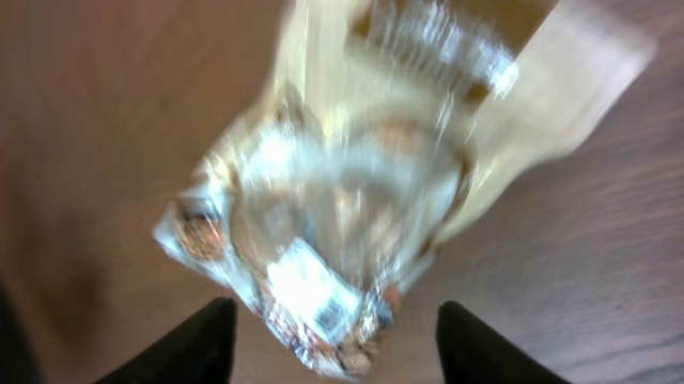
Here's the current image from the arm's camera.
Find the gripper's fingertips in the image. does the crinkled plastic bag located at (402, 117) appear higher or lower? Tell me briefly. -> The crinkled plastic bag located at (402, 117) is higher in the image.
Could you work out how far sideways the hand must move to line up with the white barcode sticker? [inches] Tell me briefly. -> Should be 0.4 in left.
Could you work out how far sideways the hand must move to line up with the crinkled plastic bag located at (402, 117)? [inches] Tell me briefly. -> Should be 1.2 in right.
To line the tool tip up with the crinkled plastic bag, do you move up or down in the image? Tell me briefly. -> Go up.
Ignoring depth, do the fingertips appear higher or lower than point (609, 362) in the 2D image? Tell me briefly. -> The fingertips are higher in the 2D image.
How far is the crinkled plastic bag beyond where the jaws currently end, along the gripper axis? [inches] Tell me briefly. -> Around 3.8 in to go.
